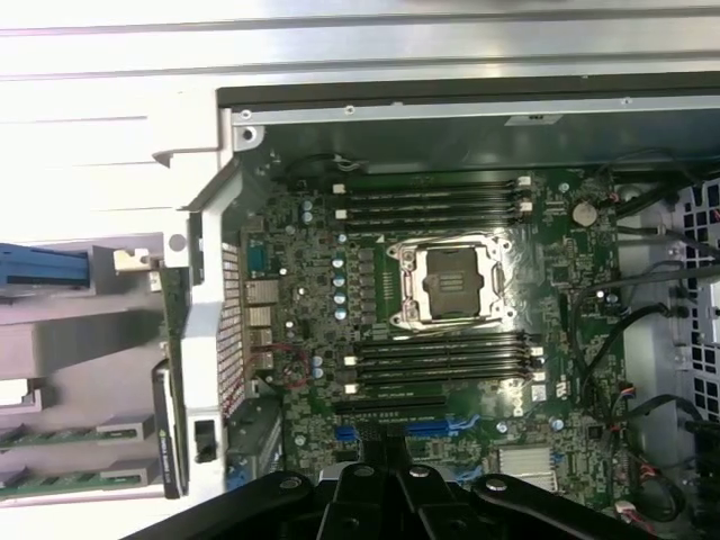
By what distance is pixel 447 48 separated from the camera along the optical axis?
384 millimetres

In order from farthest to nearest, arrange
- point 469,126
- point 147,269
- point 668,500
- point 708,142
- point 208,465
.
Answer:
point 668,500 → point 708,142 → point 147,269 → point 469,126 → point 208,465

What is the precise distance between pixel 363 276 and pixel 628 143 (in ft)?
0.680

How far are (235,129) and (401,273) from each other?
0.609ft

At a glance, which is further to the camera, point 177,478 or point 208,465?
point 177,478

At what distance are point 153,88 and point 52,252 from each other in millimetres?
172

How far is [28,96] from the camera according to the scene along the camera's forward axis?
37.9 cm

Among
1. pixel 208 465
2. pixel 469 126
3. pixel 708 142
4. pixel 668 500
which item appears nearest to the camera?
pixel 208 465

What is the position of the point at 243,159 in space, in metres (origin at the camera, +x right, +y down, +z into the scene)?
(-0.060, -0.060, 0.228)

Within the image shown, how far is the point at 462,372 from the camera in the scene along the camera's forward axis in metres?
0.361

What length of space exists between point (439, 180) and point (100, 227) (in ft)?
0.950

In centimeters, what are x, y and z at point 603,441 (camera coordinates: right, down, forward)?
(20.2, 13.7, 36.2)

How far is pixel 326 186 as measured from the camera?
1.186 ft

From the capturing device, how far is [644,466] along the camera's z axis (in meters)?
0.360

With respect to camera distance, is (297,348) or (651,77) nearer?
(651,77)

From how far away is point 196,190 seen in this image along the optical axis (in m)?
0.213

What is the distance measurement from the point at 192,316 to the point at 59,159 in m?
0.267

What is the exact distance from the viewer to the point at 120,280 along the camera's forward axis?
0.367m

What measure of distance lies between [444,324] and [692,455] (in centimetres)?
22.6

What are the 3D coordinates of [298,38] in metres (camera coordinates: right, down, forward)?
(-0.053, -0.207, 0.384)

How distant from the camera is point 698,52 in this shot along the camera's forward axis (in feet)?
1.255

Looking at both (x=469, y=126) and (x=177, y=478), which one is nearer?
(x=469, y=126)

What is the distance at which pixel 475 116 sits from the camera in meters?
0.218
